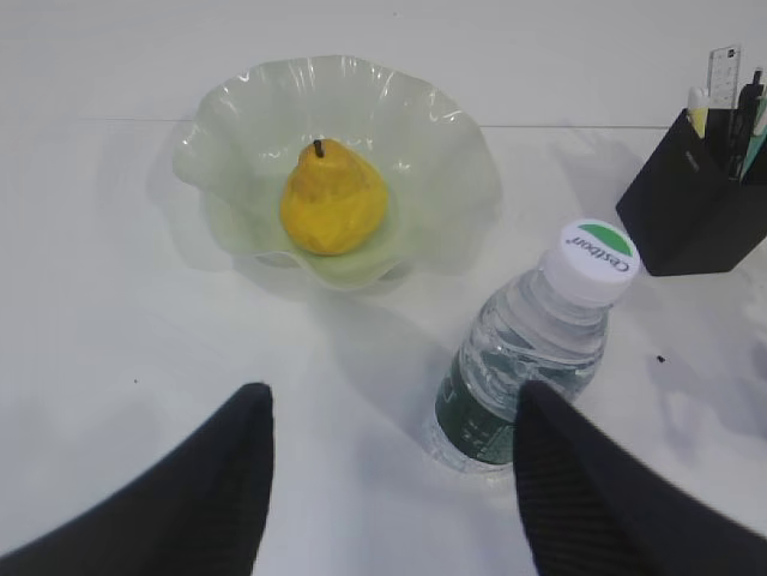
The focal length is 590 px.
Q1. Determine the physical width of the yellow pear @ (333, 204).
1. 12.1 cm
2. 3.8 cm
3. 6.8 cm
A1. 3

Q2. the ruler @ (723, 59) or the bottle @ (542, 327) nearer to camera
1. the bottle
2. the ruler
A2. 1

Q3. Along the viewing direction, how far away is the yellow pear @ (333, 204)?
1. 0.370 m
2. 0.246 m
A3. 1

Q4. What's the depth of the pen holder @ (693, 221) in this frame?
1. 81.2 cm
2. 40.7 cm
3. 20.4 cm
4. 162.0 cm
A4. 2

